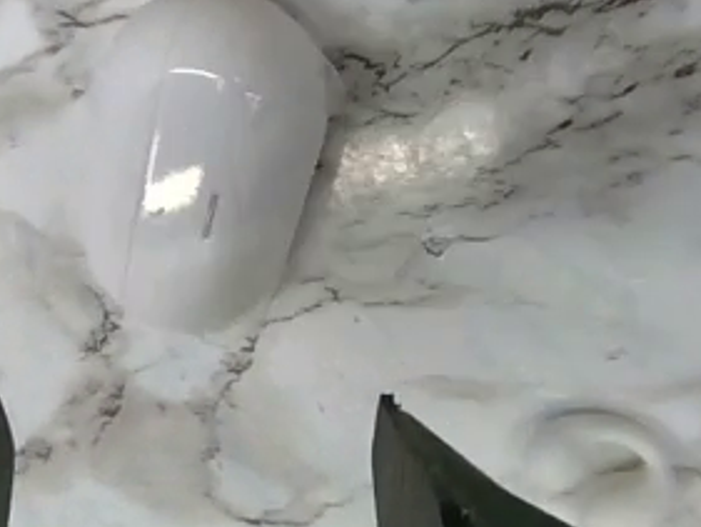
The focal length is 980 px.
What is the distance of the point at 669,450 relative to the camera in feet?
0.630

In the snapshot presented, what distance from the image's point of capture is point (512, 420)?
0.199 m

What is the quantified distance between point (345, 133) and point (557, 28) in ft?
0.133

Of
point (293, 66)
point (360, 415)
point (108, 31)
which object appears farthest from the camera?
point (360, 415)

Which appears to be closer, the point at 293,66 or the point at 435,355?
the point at 293,66

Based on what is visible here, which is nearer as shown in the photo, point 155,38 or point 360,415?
point 155,38

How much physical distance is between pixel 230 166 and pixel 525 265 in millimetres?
57

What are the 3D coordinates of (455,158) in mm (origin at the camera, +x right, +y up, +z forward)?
(18, 18, 176)

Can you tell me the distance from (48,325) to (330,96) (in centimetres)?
9.4

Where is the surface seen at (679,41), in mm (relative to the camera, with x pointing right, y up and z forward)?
(49, 33, 157)

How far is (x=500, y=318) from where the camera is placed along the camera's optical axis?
189 millimetres

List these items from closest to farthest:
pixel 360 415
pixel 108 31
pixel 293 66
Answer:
pixel 293 66
pixel 108 31
pixel 360 415

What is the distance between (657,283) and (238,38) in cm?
8.3

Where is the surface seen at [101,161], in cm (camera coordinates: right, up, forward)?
(-4.6, 1.9, 17.6)

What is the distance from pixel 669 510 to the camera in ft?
0.650

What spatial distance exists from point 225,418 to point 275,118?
0.085 m

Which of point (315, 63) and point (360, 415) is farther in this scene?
point (360, 415)

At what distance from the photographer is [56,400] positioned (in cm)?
23.7

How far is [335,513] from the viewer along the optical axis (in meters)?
0.226

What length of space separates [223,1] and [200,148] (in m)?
0.025

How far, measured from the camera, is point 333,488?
223 mm

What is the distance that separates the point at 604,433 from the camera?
193 millimetres

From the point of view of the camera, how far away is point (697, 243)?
0.171m
